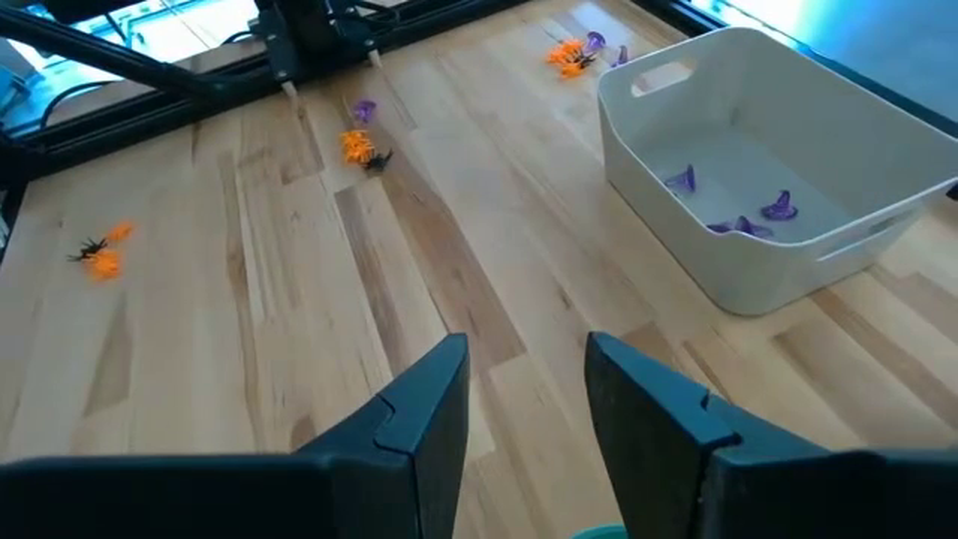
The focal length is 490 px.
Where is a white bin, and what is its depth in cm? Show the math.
Location: (776, 128)
Edge pixels: (678, 43), (871, 263)
Size in the image = √((871 - 678)² + (263 - 43)²) = 293 px
True size ≈ 20.3 cm
Depth = focal length · true size / size in the image = 490 · 20.3 / 293 = 33.9 cm
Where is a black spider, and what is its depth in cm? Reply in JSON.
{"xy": [92, 247], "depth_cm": 44.9}
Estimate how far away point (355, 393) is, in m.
0.32
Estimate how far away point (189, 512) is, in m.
0.04
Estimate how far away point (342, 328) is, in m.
0.35
